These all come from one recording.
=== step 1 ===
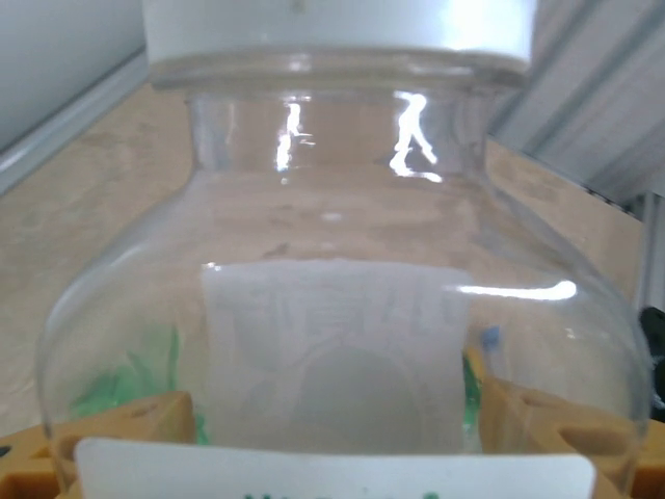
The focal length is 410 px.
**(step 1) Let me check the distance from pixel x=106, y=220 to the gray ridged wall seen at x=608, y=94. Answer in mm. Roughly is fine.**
~663 mm

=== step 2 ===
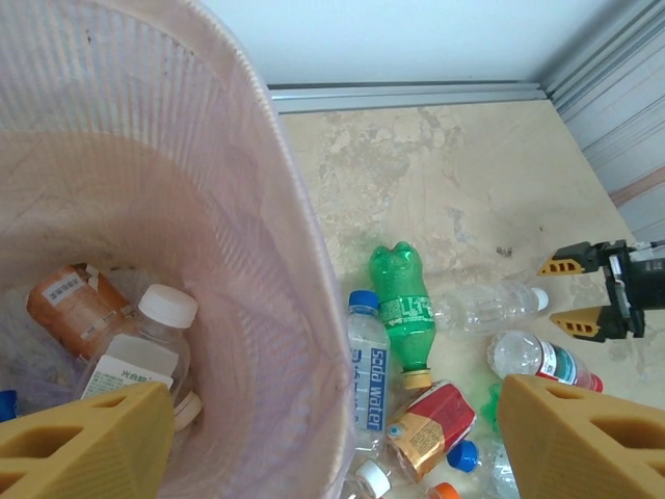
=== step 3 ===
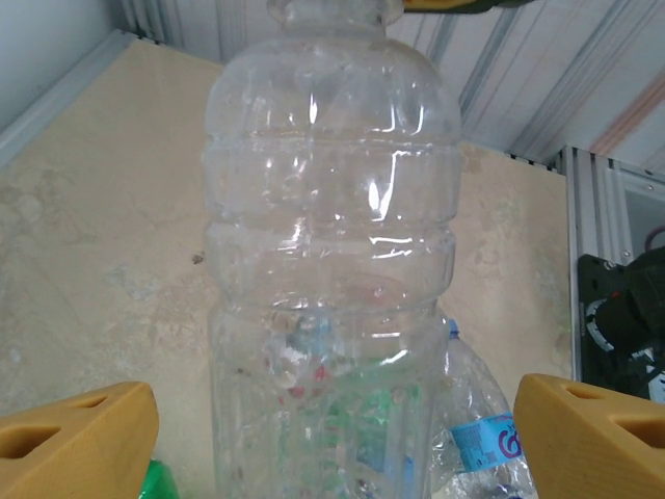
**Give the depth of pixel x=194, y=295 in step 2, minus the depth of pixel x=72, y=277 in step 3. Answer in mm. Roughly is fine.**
-116 mm

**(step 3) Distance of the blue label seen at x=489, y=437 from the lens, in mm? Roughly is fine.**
~347 mm

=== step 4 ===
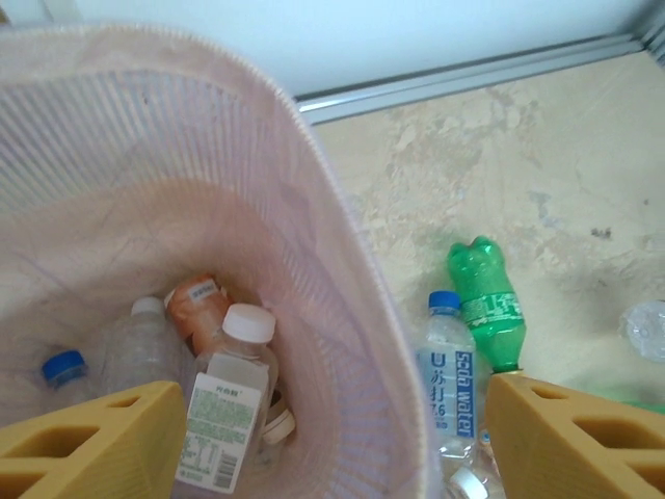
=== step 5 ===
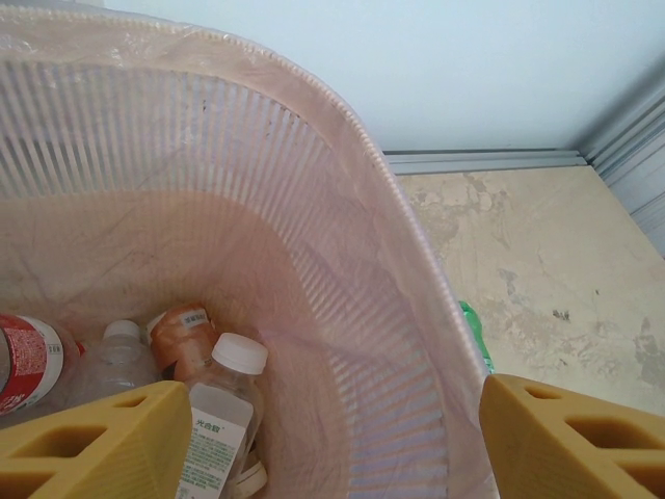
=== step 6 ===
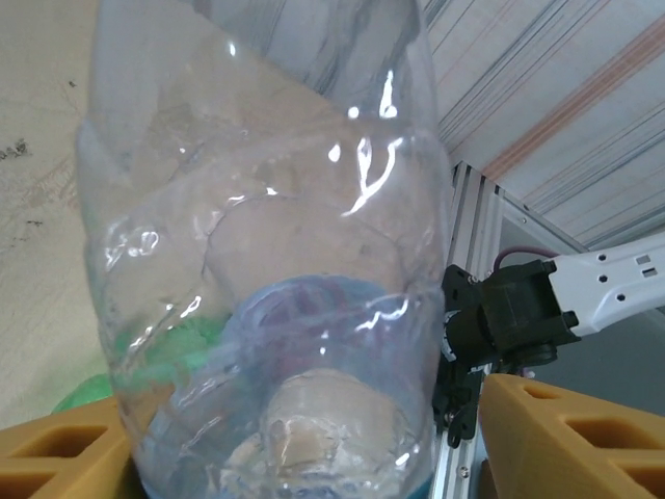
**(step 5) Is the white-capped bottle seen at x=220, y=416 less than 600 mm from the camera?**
yes

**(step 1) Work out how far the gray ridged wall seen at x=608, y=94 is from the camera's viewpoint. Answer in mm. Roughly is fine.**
~551 mm

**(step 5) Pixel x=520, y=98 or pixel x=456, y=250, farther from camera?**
pixel x=520, y=98

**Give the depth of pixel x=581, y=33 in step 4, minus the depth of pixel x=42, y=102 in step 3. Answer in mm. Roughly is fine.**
187 mm

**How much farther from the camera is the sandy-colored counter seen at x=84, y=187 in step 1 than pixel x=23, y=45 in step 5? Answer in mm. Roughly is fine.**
297 mm

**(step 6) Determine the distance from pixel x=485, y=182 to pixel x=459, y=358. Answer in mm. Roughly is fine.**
~334 mm

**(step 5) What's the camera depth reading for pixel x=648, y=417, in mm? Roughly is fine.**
~69 mm

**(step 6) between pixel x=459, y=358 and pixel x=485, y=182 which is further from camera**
pixel x=485, y=182

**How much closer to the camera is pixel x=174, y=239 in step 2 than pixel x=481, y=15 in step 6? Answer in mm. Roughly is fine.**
181 mm

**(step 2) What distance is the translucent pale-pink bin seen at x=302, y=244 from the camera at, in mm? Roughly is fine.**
~145 mm

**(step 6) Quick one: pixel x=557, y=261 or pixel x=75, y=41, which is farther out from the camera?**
pixel x=75, y=41

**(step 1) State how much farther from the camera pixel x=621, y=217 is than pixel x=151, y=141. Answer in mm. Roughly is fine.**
~91 mm

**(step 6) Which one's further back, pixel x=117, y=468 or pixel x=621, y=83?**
pixel x=621, y=83

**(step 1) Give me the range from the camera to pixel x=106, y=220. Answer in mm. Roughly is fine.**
~441 mm

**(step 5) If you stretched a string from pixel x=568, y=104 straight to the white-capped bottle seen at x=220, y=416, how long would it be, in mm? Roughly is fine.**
~834 mm

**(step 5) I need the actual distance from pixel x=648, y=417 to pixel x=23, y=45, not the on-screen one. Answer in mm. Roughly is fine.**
~224 mm

